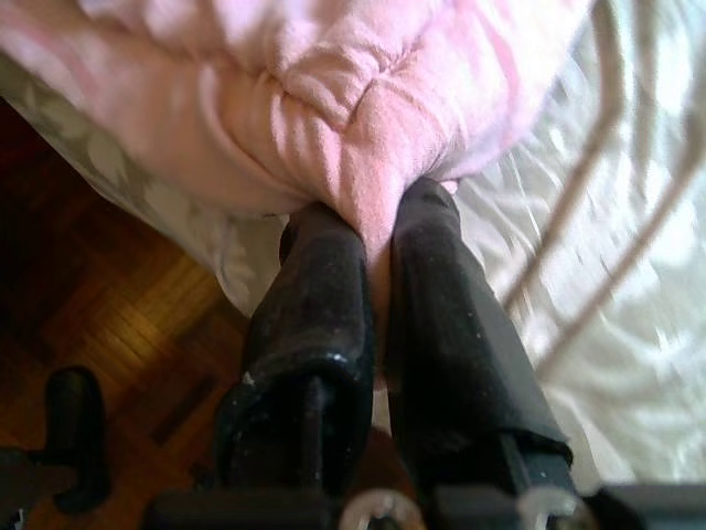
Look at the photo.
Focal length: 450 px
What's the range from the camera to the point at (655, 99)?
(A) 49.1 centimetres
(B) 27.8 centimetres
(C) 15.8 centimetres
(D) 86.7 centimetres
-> (B) 27.8 centimetres
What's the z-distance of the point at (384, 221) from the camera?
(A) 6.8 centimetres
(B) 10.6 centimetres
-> (A) 6.8 centimetres
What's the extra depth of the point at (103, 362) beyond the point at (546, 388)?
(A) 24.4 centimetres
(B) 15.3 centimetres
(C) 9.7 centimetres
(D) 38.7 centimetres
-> (D) 38.7 centimetres
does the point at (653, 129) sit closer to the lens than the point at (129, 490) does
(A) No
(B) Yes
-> (B) Yes
